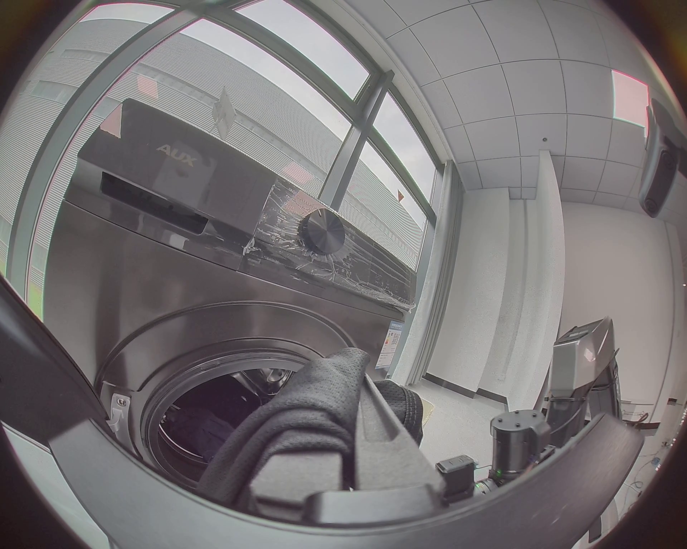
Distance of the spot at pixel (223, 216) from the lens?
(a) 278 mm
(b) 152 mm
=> b
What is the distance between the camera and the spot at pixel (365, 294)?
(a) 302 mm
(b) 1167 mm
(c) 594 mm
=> a
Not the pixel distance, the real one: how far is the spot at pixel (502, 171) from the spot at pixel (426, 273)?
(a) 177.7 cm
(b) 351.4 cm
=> a
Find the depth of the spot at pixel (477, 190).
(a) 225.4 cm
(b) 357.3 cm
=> a
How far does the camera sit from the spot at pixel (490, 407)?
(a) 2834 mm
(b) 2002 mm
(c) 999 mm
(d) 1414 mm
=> d
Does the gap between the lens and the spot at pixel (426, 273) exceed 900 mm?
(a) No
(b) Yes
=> b
